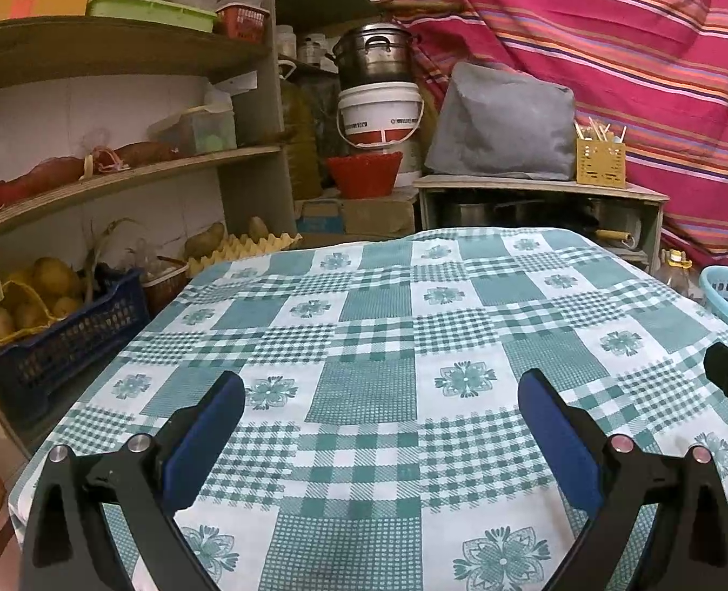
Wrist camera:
Of the spot at pixel column 346, row 489 and the spot at pixel column 434, row 263, the more remote from the camera is the spot at pixel column 434, row 263.
Depth-wise, of the spot at pixel column 517, row 301 and the spot at pixel column 529, row 335, the nearer is the spot at pixel column 529, row 335.
Of the spot at pixel column 340, row 7 and the spot at pixel column 546, row 158, the more remote from the camera is the spot at pixel column 340, row 7.
By my estimate, the spot at pixel column 566, row 326 is 0.288 metres from the camera.
